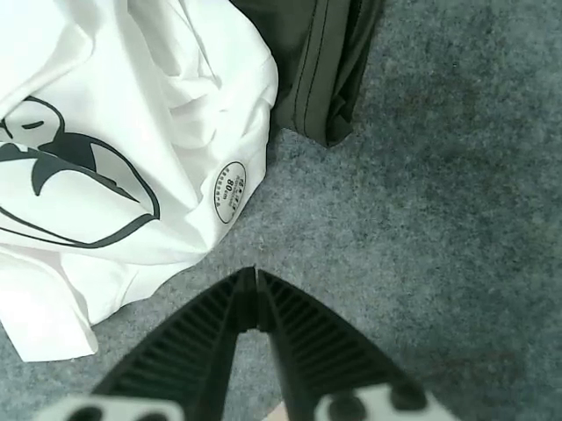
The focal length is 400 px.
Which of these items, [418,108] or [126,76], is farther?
[418,108]

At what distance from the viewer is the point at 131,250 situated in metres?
0.19

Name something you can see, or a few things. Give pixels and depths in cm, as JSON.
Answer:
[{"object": "folded olive-green shirt", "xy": [320, 61], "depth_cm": 20.3}]

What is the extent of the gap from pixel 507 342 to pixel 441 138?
0.433 feet

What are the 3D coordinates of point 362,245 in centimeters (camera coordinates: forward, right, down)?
(24.4, 5.1, 2.1)

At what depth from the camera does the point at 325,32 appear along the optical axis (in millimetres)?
203

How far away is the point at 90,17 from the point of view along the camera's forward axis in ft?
0.58

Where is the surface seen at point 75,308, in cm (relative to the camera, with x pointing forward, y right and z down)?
(22.6, -11.5, 5.5)

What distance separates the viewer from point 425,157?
237 mm

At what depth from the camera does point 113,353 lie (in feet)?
0.87

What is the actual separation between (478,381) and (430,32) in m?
0.21

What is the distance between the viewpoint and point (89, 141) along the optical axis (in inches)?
8.25

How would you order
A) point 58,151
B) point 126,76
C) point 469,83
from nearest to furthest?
point 126,76, point 58,151, point 469,83

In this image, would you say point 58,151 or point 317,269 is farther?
point 317,269

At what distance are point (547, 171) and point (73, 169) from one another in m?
0.26

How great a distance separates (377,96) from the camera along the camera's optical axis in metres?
0.23

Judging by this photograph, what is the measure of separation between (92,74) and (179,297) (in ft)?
0.46

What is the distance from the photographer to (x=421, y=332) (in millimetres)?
247
